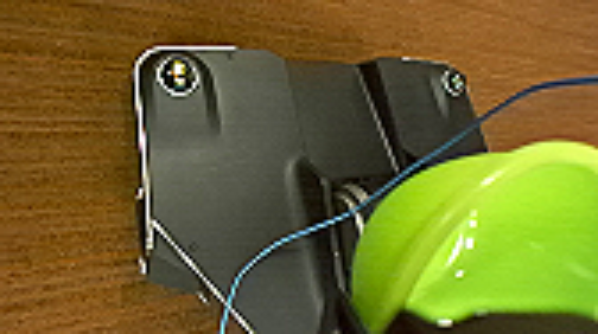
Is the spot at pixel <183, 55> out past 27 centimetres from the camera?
Yes.
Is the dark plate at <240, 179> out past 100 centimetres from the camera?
No.
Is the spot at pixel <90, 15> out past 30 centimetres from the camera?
Yes.
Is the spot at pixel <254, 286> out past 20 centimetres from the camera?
Yes.
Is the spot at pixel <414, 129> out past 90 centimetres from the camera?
No.
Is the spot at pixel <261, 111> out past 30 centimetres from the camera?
Yes.
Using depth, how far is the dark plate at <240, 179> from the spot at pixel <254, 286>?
Roughly 14.1 centimetres.
